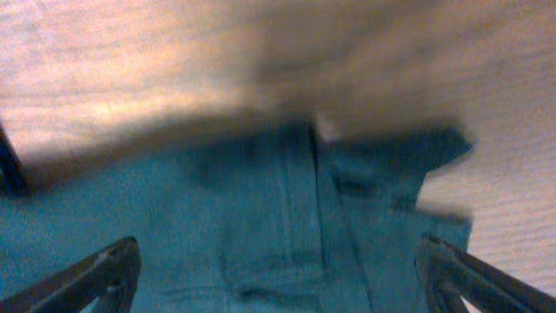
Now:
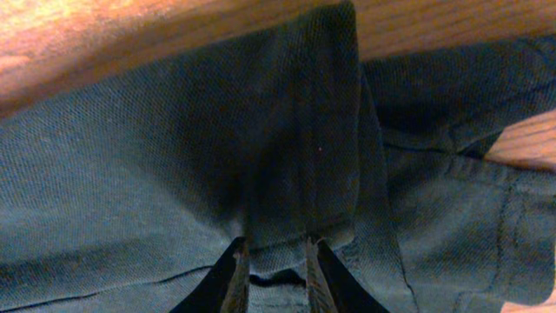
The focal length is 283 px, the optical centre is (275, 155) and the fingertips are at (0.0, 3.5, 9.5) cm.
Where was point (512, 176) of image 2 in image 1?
[435, 224]
